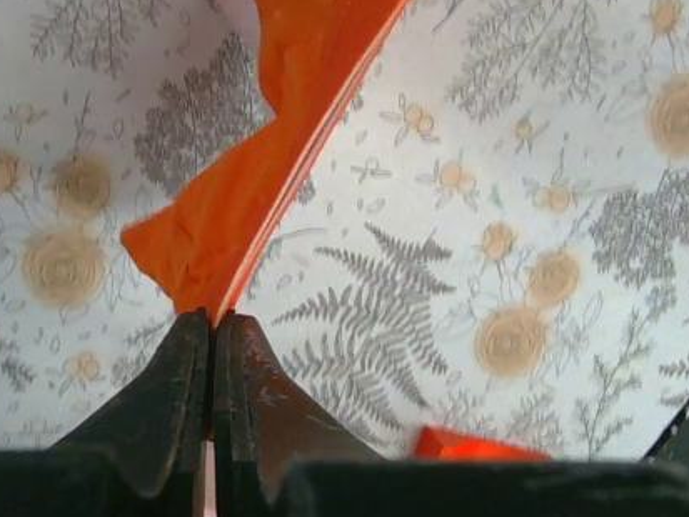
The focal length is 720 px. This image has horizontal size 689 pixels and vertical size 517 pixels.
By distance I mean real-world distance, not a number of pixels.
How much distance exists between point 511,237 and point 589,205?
45 mm

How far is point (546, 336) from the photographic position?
16.15 inches

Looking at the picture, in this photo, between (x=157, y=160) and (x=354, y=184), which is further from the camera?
(x=354, y=184)

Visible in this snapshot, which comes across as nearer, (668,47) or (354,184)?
(354,184)

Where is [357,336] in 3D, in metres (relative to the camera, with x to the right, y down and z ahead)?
(0.005, 0.040, 0.382)

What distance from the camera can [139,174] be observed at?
334mm

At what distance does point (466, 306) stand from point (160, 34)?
0.685 feet

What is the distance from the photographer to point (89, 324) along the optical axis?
1.131 ft

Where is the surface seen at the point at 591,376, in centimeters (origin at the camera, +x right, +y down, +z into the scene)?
(13.4, 6.5, 42.3)

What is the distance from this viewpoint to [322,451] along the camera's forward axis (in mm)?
79

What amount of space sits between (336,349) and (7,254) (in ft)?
0.569

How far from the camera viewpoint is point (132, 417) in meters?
0.085

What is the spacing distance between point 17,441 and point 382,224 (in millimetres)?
218

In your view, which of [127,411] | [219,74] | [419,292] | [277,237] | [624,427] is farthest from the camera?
[624,427]

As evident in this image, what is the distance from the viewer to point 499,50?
1.198ft

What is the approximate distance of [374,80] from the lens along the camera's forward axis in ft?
1.157

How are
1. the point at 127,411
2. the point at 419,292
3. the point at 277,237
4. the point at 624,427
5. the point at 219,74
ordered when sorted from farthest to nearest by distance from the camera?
1. the point at 624,427
2. the point at 419,292
3. the point at 277,237
4. the point at 219,74
5. the point at 127,411

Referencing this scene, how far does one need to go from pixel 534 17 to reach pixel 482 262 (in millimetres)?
125

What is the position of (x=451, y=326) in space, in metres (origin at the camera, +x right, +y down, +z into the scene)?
(0.055, 0.036, 0.395)

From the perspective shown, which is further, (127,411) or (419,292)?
(419,292)

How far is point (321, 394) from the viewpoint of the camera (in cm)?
38.5

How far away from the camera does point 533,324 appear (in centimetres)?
40.6

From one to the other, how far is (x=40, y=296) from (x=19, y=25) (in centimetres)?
12.8
